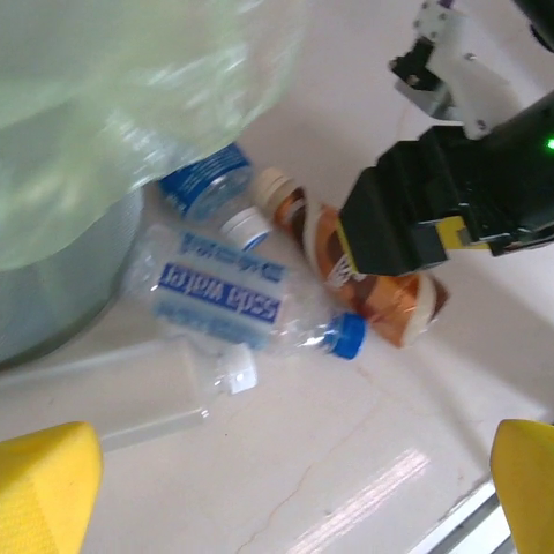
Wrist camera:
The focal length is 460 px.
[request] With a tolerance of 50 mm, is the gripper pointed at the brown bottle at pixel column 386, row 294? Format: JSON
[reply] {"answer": false}
